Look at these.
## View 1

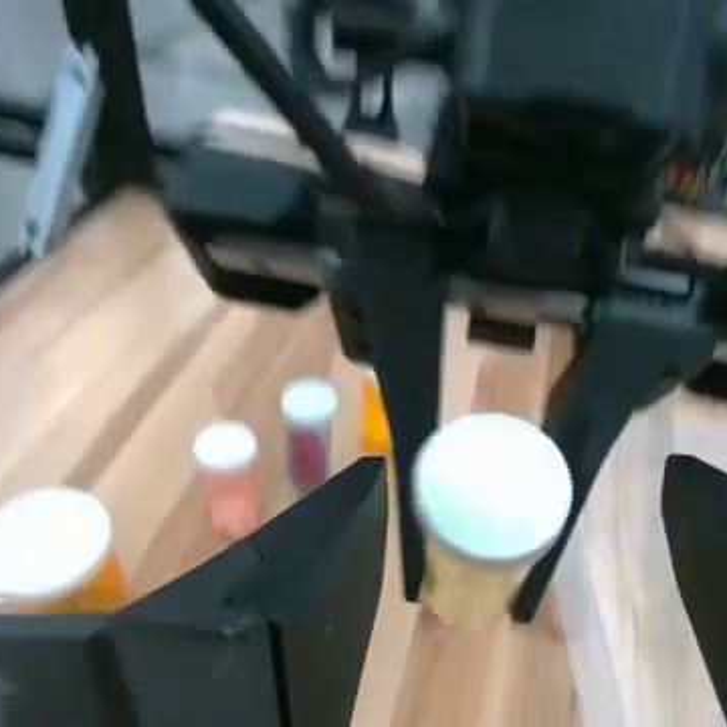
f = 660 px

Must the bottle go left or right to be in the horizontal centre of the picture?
right

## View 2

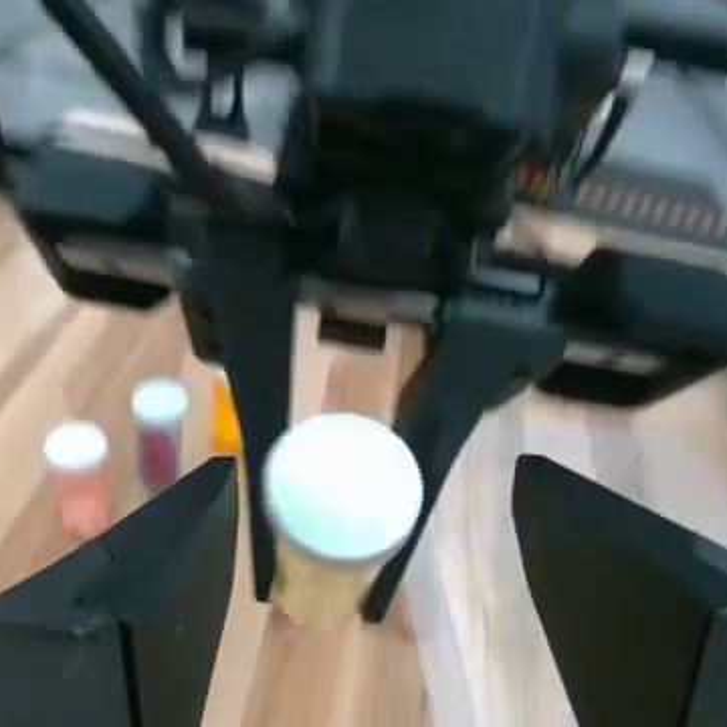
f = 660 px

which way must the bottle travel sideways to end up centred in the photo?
right

